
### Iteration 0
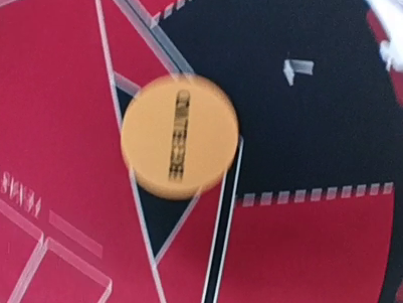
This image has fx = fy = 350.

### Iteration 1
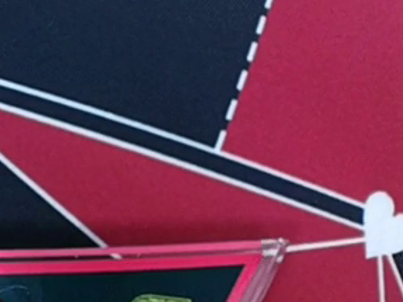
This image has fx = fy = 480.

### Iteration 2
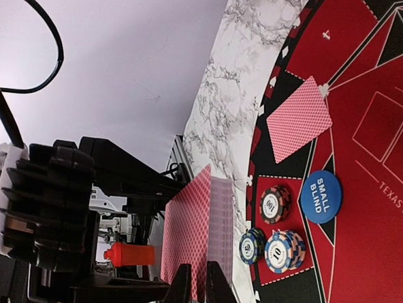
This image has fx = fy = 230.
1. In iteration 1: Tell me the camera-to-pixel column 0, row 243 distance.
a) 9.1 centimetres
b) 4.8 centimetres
a)
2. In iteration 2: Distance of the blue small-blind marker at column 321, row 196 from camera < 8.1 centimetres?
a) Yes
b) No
b)
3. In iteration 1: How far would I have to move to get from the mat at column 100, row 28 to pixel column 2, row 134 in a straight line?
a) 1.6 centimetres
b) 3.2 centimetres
b)
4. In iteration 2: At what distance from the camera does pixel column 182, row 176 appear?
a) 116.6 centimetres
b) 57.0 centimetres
b)
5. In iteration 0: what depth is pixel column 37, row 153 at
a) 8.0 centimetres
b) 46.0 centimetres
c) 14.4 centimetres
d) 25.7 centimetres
c)
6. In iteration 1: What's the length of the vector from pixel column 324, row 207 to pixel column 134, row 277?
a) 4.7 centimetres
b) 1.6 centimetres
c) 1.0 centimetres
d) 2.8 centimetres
a)
